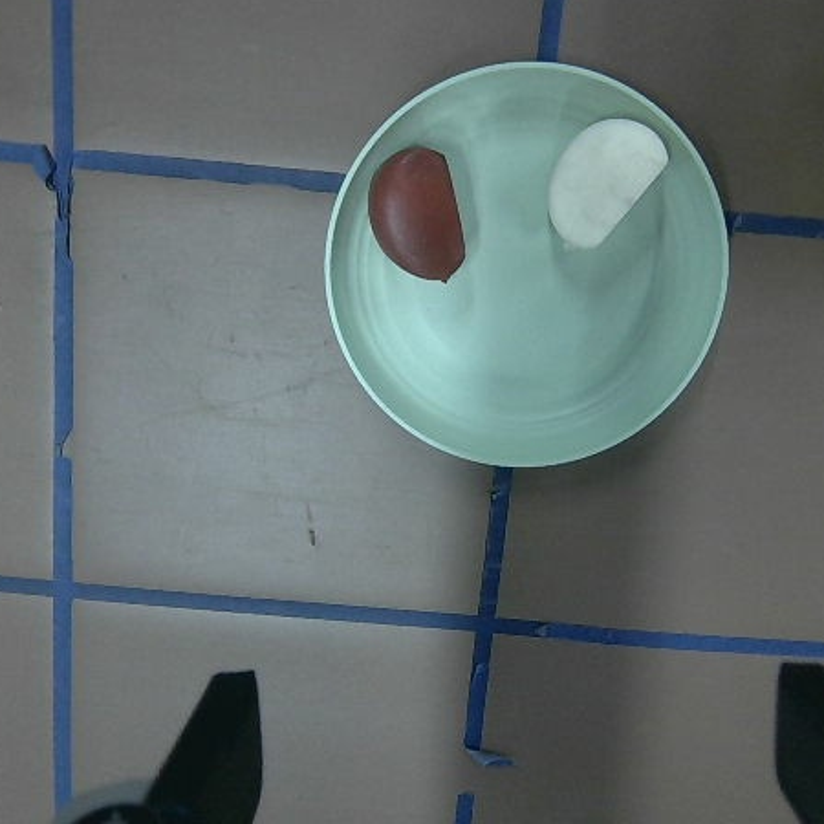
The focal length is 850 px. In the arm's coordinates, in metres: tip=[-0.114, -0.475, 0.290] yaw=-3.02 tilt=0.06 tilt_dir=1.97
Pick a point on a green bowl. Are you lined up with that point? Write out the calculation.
Green bowl: at (533, 361)
Spot straight below the gripper: (463, 399)
Error right in the picture ≈ 0.038 m
Error up in the picture ≈ 0.019 m
Picture right, in the arm's axes = (cos(yaw), sin(yaw)) = (cos(-3.02), sin(-3.02)) = (-0.993, -0.121)
Picture up, in the arm's axes = (-sin(yaw), cos(yaw)) = (0.121, -0.993)
Move = error right × picture right + error up × picture up = 0.038 × (-0.993, -0.121) + 0.019 × (0.121, -0.993) = (-0.035, -0.023) m
New position = tip + move = (-0.114, -0.475) + (-0.035, -0.023) = (-0.149, -0.498) m
Length of the move = √((-0.035)² + (-0.023)²) = 0.042 m
Lined up (within 0.02 m)? 0.042 ≥ 0.02, so no
